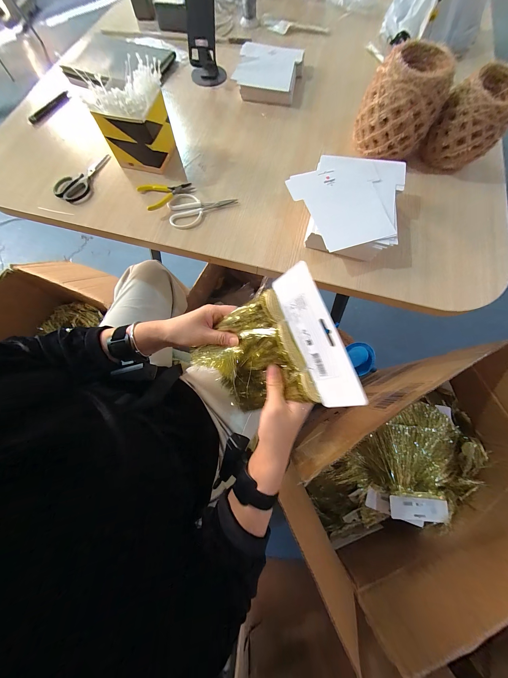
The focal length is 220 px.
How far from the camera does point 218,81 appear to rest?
1.973 feet

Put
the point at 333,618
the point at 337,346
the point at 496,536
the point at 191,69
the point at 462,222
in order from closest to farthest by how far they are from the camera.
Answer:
the point at 337,346, the point at 333,618, the point at 462,222, the point at 496,536, the point at 191,69

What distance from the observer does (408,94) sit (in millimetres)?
402

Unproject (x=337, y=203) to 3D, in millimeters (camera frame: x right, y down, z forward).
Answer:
(163, -264, 423)

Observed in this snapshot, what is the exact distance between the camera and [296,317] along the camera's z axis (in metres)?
0.259

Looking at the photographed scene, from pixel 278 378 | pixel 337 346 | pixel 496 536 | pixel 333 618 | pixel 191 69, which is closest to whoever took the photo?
pixel 337 346

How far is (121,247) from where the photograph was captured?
4.350ft

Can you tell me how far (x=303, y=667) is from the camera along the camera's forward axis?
1.642 ft

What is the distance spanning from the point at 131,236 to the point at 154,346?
247 mm

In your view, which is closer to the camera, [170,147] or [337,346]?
[337,346]

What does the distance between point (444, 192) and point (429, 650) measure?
0.898 m

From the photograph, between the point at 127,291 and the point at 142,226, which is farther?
the point at 127,291

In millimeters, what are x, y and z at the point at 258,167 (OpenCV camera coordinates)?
(11, -402, 510)

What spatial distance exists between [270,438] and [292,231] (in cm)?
39.6

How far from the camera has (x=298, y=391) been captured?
0.274 m

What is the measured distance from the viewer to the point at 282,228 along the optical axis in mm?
456

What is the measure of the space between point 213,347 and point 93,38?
40.18 inches

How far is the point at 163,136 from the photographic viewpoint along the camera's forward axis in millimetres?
465

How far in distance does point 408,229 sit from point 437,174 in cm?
19.5

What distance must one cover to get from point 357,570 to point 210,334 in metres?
0.735

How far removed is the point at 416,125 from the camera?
0.433m

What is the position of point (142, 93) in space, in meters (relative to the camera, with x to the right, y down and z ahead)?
(-0.199, -0.436, 0.388)

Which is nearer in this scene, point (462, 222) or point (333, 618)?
point (333, 618)
